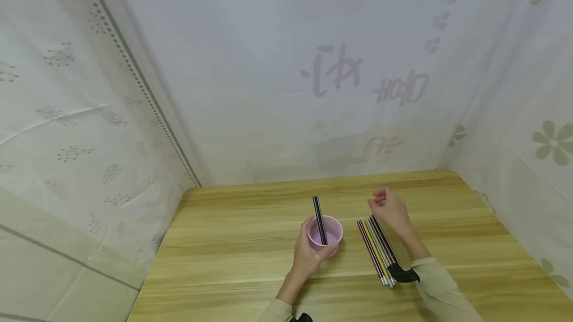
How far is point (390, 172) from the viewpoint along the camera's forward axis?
76.9cm

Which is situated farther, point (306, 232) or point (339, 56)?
point (306, 232)

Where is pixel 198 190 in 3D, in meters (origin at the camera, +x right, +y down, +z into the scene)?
(-0.345, 0.122, 0.769)

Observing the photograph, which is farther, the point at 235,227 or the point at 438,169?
the point at 438,169

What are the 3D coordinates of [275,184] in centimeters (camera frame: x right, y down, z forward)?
(-6.0, 9.4, 75.8)

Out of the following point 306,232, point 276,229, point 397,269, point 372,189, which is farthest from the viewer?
point 372,189

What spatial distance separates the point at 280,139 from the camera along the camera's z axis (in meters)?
0.60

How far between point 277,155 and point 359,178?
317mm

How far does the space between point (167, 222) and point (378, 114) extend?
73.7 cm

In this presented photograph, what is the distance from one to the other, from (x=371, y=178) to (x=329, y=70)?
1.489ft

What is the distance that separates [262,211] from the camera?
0.69 metres

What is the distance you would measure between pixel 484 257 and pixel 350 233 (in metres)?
0.34

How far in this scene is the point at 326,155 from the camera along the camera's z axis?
2.202ft

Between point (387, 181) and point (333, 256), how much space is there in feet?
1.15

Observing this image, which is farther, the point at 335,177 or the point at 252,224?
the point at 335,177

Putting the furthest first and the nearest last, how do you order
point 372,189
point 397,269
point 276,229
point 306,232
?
point 372,189
point 276,229
point 306,232
point 397,269

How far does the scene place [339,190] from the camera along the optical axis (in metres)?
0.71

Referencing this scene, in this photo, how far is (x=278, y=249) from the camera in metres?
0.60

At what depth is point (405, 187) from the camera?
0.71m

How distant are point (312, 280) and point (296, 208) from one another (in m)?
0.23

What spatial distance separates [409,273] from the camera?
420 millimetres

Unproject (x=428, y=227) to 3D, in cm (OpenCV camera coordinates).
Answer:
(39.0, 21.1, 59.4)

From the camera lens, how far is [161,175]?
0.60 m
